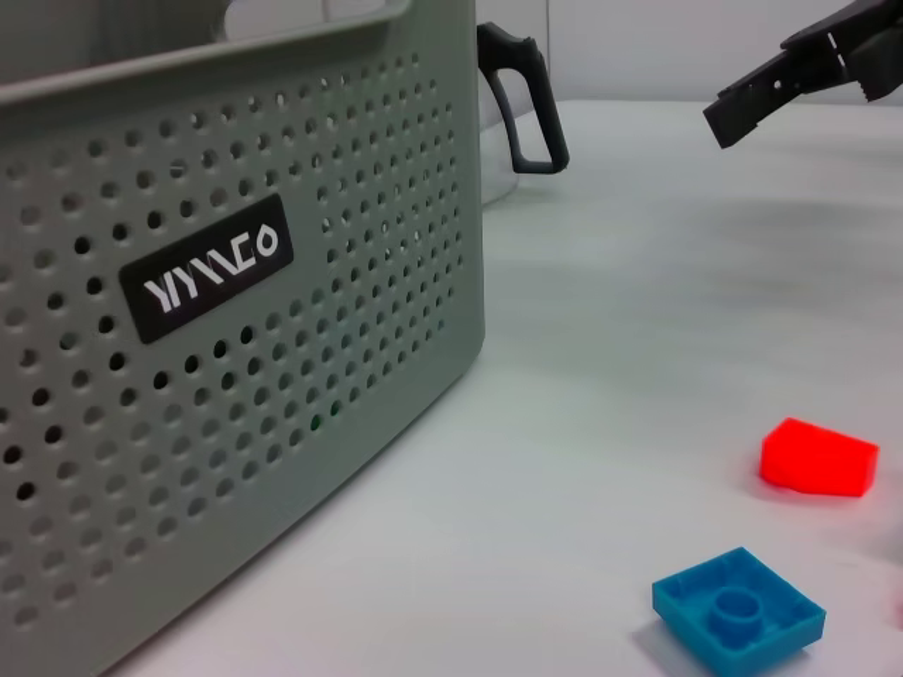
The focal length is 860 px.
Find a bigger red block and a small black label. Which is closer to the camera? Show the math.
Bigger red block: pixel (810, 459), depth ≈ 29.0 cm
Small black label: pixel (174, 285), depth ≈ 22.5 cm
Compare the depths: 22.5 < 29.0
Closer to the camera: small black label
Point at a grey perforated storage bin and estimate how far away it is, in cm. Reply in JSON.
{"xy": [243, 260], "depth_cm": 24.4}
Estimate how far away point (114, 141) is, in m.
0.204
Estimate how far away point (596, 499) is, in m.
0.300
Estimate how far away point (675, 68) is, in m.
0.900
